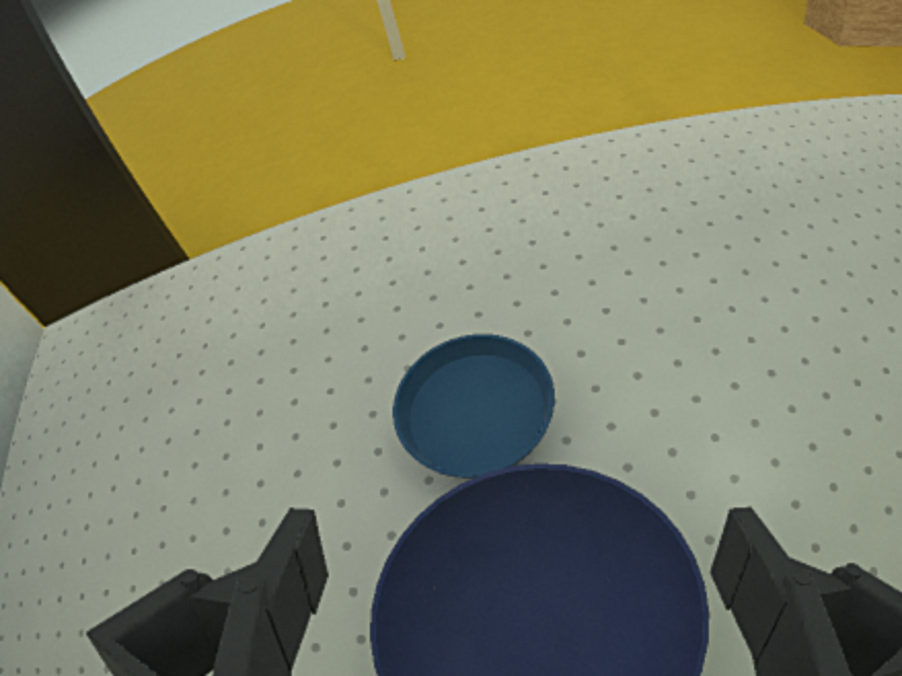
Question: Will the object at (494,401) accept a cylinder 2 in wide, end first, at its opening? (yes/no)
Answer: Yes.

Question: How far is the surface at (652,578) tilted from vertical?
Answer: 48°.

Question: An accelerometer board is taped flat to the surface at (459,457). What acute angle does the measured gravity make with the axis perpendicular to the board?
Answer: 0°.

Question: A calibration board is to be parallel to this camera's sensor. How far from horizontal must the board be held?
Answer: 40°.

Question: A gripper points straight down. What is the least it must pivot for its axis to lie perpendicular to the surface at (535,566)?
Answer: 2°.

